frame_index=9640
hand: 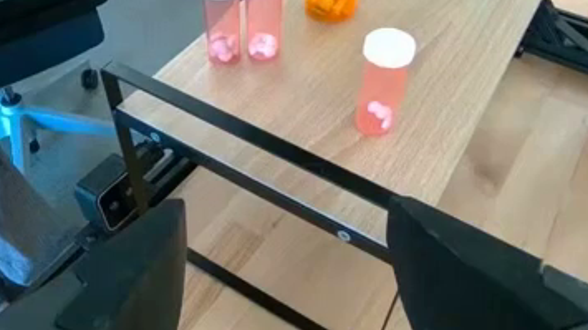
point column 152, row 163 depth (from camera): 437 mm
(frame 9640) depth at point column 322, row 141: 317 mm
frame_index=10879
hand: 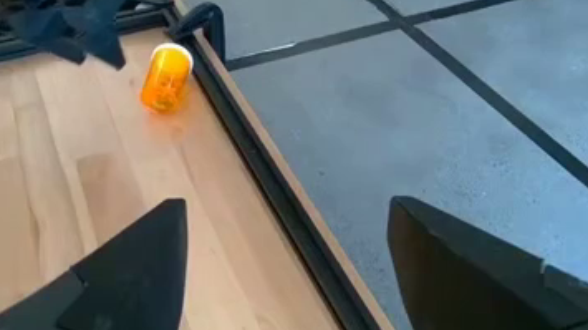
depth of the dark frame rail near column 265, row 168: 489 mm
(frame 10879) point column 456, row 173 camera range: 1616 mm
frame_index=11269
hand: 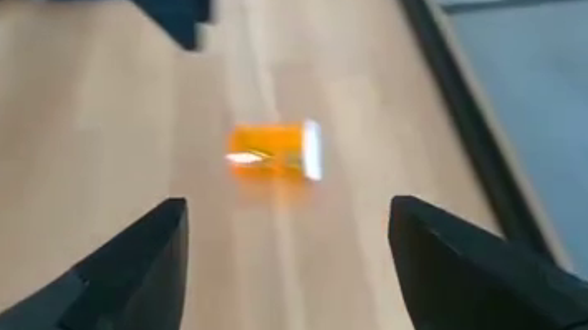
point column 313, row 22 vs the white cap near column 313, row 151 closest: the white cap near column 313, row 151
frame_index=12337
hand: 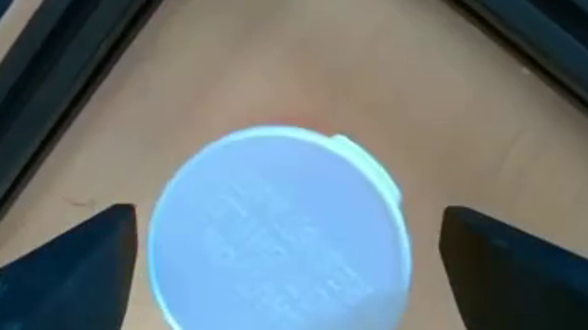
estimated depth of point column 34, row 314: 62 mm
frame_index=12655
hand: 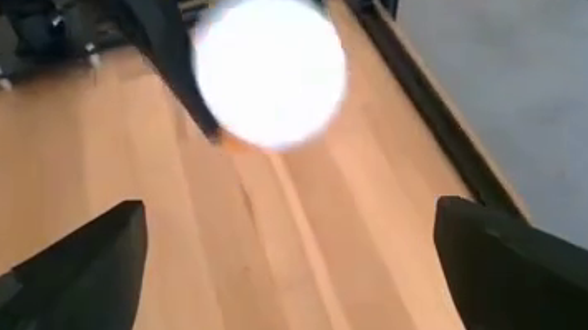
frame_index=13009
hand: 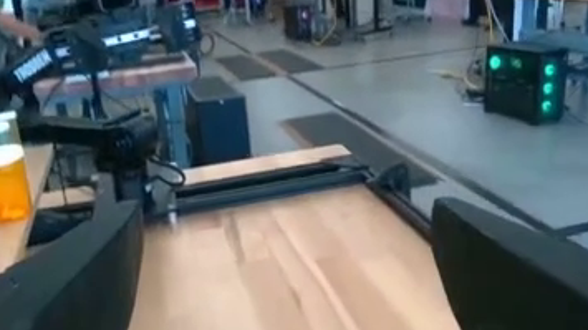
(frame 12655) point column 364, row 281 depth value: 451 mm
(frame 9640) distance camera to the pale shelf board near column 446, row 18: 407 mm
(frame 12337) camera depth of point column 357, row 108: 149 mm
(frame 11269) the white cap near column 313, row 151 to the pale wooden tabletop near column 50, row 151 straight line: 230 mm
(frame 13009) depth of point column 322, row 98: 4518 mm
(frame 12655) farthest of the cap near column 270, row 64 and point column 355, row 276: point column 355, row 276
